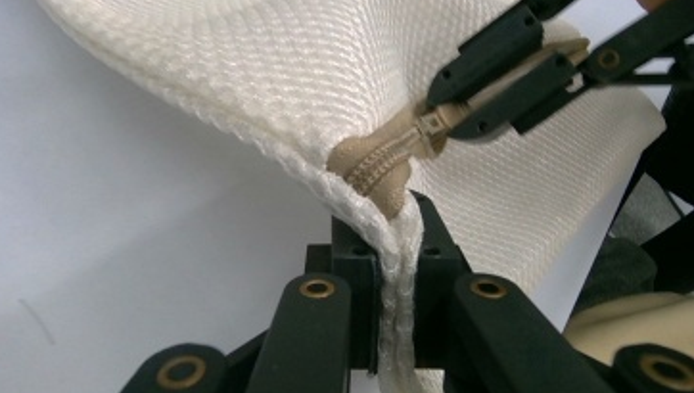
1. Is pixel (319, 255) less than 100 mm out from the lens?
yes
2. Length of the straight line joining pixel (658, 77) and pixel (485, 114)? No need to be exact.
approx. 46 mm
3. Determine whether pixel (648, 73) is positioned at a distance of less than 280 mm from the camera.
yes
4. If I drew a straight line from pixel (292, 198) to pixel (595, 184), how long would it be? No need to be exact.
approx. 145 mm
